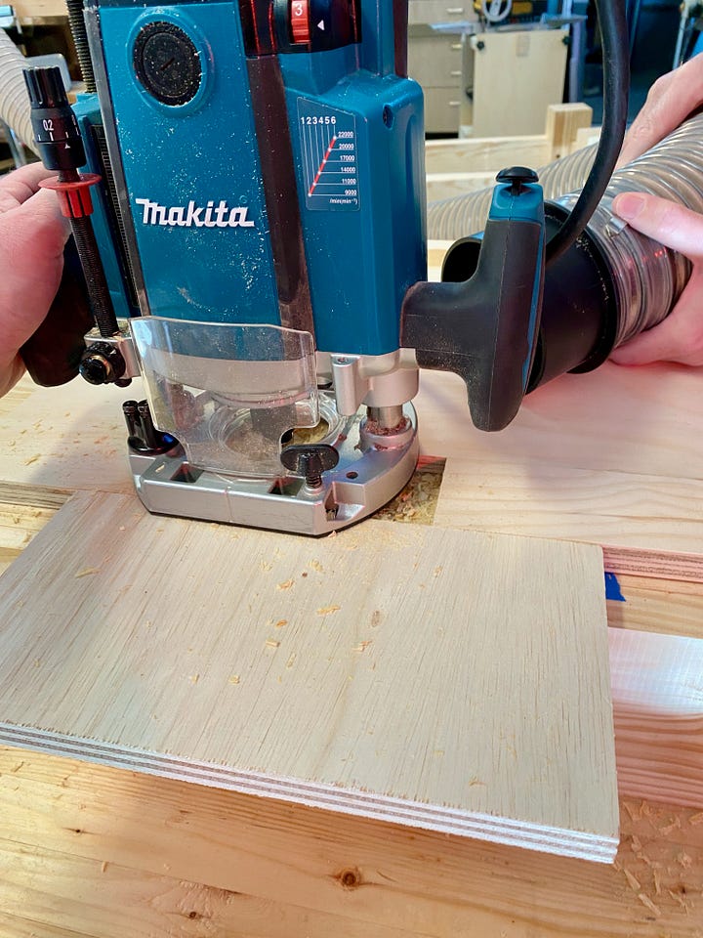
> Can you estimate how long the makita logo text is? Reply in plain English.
It measures roughly 5.8 cm.
